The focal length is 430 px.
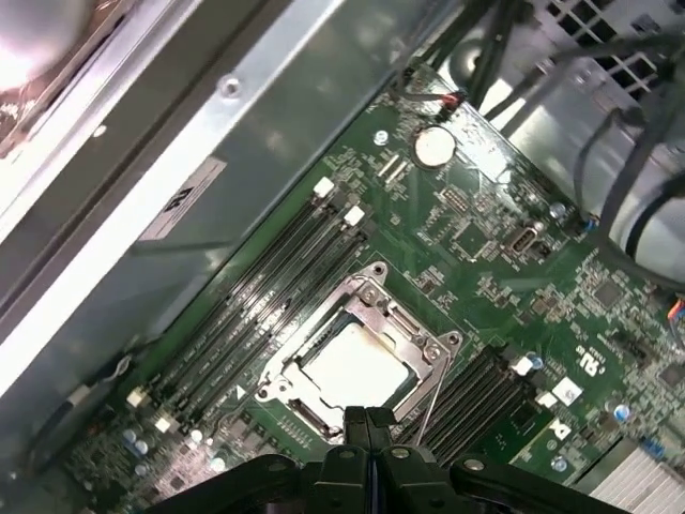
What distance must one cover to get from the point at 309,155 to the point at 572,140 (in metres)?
0.148

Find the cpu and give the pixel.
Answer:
[351, 368]

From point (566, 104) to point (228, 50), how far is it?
0.222 m

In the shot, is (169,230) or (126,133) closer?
(126,133)

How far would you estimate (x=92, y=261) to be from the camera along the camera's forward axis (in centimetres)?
8.2

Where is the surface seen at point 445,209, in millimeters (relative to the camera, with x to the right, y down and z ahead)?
(57, -29, 228)

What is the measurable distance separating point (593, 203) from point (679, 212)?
4.9 centimetres

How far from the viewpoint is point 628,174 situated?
0.167 metres

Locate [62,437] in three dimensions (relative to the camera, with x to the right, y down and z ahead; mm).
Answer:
(-143, 89, 215)

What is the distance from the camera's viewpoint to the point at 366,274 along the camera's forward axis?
23.1cm

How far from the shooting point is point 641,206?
0.235 meters

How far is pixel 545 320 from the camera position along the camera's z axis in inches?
9.13

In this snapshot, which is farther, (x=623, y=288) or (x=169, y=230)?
(x=623, y=288)

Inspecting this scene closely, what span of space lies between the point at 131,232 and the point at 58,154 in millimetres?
223

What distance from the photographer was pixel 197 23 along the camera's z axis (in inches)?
3.00

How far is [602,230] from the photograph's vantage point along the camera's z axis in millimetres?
201

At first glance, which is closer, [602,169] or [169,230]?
[169,230]

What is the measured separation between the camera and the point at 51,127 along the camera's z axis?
252mm
